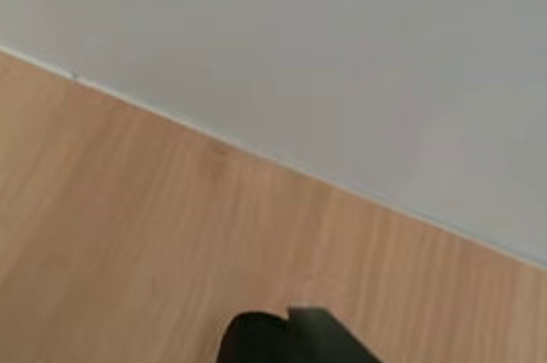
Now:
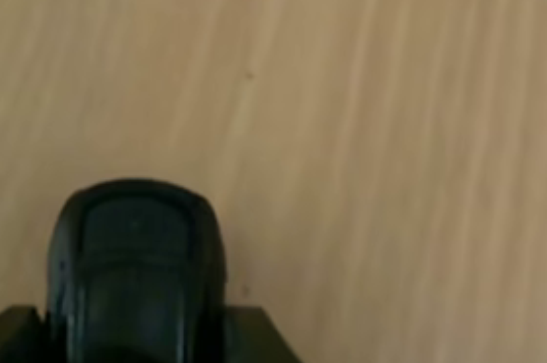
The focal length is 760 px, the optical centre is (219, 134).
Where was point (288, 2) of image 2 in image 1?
[329, 241]
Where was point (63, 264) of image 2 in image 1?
[231, 361]
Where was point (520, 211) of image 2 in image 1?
[448, 356]
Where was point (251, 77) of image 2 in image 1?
[310, 279]
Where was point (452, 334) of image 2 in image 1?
out of view
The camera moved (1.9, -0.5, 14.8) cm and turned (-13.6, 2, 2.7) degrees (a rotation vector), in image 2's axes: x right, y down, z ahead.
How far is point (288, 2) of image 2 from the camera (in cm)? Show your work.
In image 1: (329, 241)
Lens distortion: small
Corrected for the turn = (329, 241) rotated by (13.6, -2, -2.7) degrees = (302, 55)
Parallax in y = 55 - 2 = 53 px
Pixels from centre = 55 - 134 = -79 px
Depth = (focal length * move down - pixels from centre * move ahead) / parallax = (760 * (-0.5) - (-79) * 14.8) / 53 = (-380 - (-1169.2)) / 53 = 789.2 / 53 = 14.9 cm
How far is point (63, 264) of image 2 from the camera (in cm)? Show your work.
In image 1: (231, 361)
Lens distortion: small
Corrected for the turn = (231, 361) rotated by (13.6, -2, -2.7) degrees = (210, 174)
Parallax in x = 210 - 63 = 147 px
Pixels from centre = 210 - 219 = -9 px
Depth = (focal length * move right - pixels from centre * move ahead) / parallax = (760 * 1.9 - (-9) * 14.8) / 147 = (1444 - (-133.2)) / 147 = 1577.2 / 147 = 10.7 cm
